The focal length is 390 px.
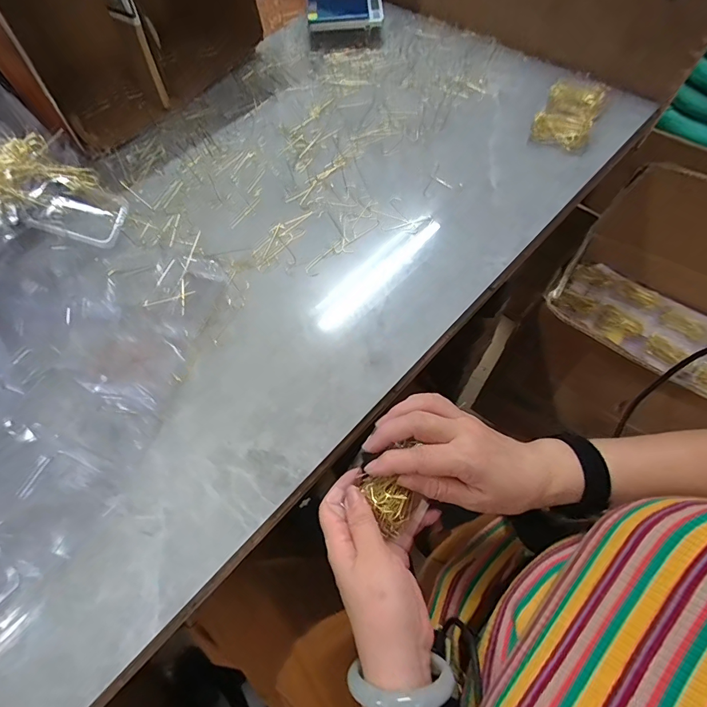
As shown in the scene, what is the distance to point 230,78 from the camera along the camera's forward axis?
0.65 m

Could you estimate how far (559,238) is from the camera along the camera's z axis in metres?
0.99

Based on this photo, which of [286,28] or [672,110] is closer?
[286,28]

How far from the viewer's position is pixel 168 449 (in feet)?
1.19

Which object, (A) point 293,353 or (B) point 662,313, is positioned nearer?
(A) point 293,353

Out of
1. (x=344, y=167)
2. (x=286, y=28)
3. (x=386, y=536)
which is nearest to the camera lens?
(x=386, y=536)

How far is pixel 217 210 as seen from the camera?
19.93 inches

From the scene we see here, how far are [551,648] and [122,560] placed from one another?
0.33 m

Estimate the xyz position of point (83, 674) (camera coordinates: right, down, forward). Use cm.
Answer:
(-20.2, 24.0, 29.2)

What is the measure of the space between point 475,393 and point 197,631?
3.225 ft

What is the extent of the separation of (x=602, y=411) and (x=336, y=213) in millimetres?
491

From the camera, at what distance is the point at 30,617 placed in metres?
0.31

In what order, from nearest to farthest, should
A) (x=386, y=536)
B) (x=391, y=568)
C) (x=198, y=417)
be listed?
(x=391, y=568), (x=386, y=536), (x=198, y=417)

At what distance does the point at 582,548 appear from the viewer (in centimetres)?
27.9

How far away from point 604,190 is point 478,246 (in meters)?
0.60

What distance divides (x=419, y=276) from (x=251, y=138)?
349mm

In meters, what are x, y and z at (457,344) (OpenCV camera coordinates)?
(0.161, -0.015, 0.601)

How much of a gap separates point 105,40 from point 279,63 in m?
0.28

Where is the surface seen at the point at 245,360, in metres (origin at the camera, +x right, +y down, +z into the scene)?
(-0.110, 0.007, 0.398)

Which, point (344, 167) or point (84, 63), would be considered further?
point (84, 63)

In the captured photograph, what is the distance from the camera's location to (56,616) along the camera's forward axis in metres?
0.31

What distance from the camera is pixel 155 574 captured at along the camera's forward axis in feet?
1.04

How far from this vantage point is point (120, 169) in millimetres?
549
